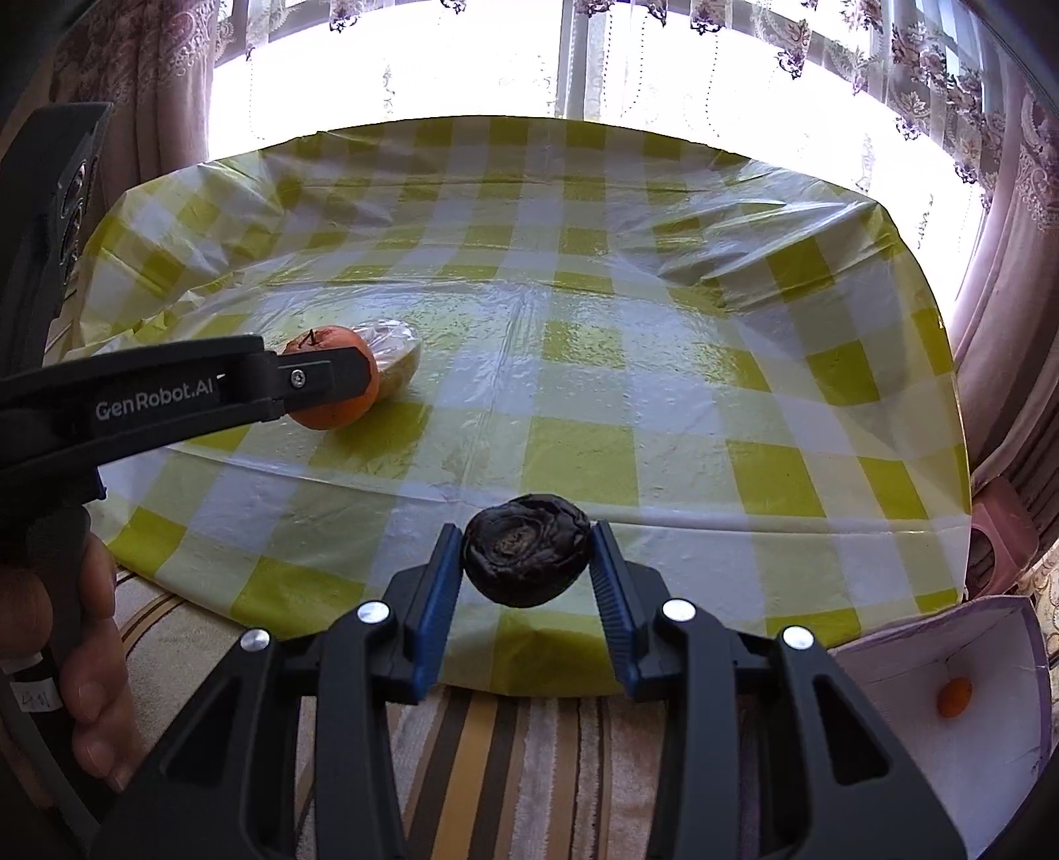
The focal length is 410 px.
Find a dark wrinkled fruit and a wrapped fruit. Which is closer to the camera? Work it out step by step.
Dark wrinkled fruit: at (527, 556), depth ≈ 11.1 cm
Wrapped fruit: at (398, 351), depth ≈ 21.1 cm
Compare the depths: 11.1 < 21.1
Closer: dark wrinkled fruit
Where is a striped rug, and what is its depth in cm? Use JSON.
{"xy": [530, 761], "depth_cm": 10.6}
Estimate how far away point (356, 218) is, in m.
0.47
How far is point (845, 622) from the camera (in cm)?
13.4
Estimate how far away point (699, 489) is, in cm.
19.3
